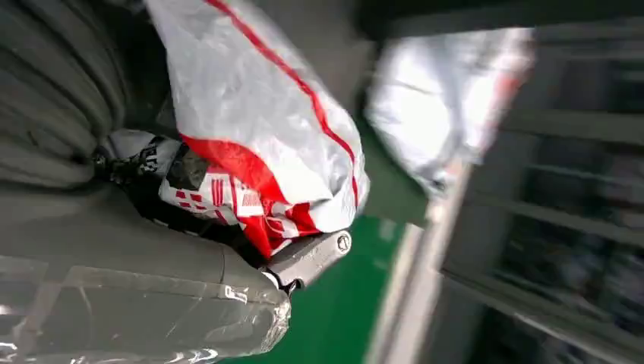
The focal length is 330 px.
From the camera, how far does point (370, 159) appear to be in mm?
432

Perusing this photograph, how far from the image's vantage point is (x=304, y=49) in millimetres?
295
